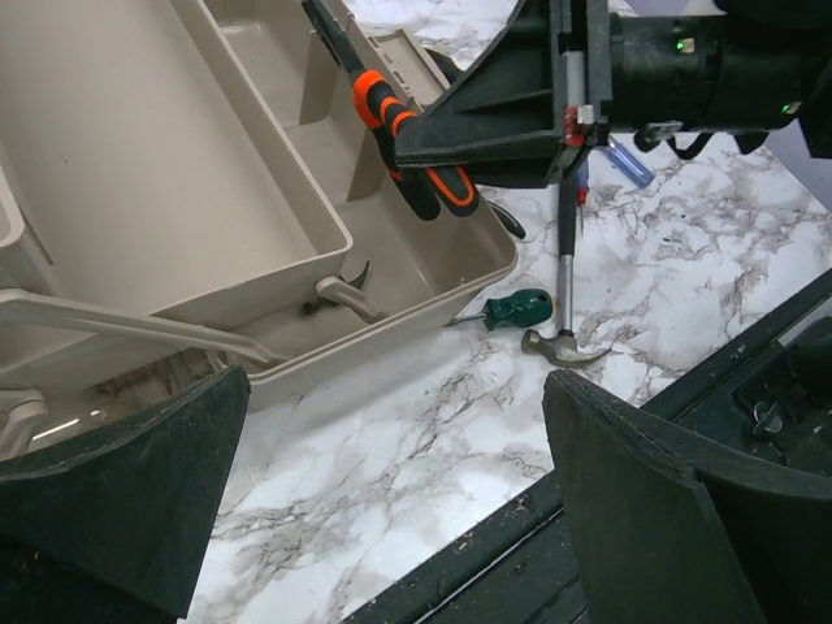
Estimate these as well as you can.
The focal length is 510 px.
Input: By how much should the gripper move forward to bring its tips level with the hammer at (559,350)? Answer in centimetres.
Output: Approx. 18.3 centimetres.
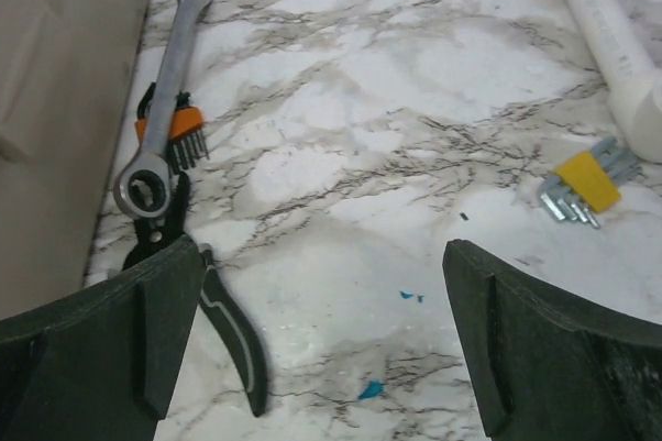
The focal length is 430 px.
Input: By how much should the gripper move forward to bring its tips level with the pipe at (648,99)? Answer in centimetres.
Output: Approx. 9.9 centimetres.
